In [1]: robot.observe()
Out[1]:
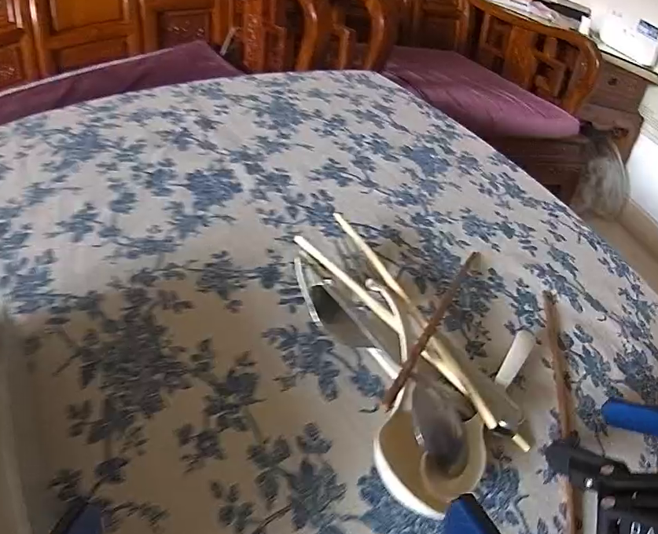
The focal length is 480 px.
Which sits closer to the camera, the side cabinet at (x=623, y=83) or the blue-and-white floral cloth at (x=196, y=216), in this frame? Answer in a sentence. The blue-and-white floral cloth is closest.
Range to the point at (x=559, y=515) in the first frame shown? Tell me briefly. 22.0 centimetres, roughly.
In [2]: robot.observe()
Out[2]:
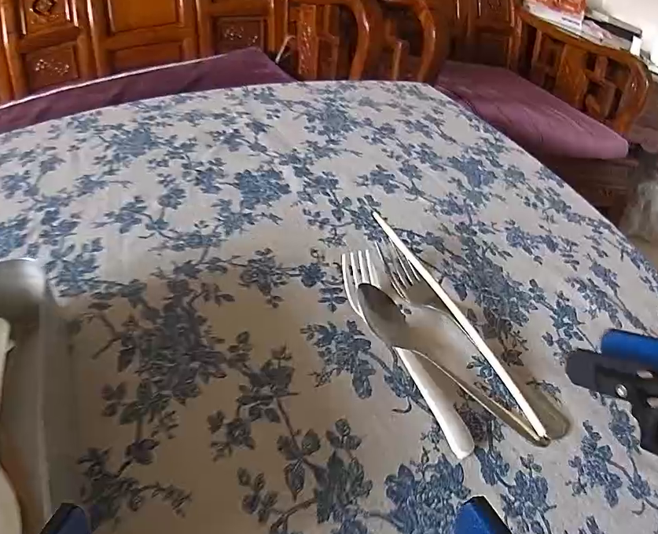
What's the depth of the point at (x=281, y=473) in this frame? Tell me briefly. About 21.7 centimetres from the camera.
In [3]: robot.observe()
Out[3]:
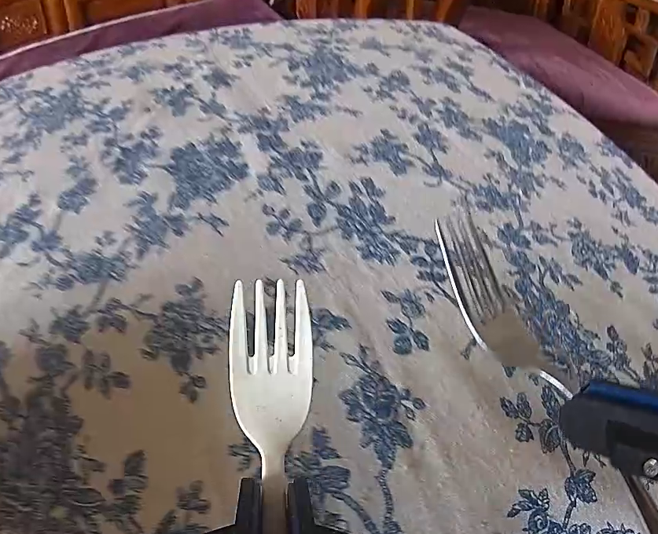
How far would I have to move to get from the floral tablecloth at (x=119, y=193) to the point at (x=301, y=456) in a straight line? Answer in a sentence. I get 18.6 centimetres.
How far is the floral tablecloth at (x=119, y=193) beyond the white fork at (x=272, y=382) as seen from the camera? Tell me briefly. 11.6 centimetres, approximately.
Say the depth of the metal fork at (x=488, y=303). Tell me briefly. About 16.6 centimetres.
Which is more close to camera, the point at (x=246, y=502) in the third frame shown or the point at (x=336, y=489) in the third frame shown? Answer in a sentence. The point at (x=246, y=502) in the third frame shown is in front.
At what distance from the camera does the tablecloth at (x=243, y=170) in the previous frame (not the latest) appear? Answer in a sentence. It's about 44.6 centimetres away.
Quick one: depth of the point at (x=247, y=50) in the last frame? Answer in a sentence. I'd say 43.0 centimetres.
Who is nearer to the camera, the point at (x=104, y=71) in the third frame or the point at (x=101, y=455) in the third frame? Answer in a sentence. The point at (x=101, y=455) in the third frame is nearer the lens.
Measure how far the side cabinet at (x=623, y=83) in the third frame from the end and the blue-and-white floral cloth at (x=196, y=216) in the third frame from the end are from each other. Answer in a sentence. It's about 158.1 centimetres.
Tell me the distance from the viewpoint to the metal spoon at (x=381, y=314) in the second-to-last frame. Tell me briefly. 28.1 centimetres, roughly.
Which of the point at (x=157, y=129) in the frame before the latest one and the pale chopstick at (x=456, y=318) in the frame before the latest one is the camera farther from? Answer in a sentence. The point at (x=157, y=129) in the frame before the latest one lies farther out.
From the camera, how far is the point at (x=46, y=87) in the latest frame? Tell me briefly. Maybe 38.1 centimetres.
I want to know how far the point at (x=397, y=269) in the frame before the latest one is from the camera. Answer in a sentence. The camera is 35.0 centimetres from the point at (x=397, y=269) in the frame before the latest one.
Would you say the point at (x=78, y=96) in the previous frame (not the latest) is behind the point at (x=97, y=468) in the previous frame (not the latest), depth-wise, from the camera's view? yes
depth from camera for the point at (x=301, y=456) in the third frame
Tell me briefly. Close to 16.0 centimetres.
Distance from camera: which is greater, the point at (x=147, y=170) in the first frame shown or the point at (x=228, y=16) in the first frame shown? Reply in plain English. The point at (x=228, y=16) in the first frame shown, by depth.
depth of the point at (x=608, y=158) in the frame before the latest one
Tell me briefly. 102.0 centimetres or so.
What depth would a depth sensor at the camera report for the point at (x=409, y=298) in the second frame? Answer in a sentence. It's 32.6 centimetres away.
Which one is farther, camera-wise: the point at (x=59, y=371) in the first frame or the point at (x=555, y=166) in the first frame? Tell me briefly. The point at (x=555, y=166) in the first frame, by depth.
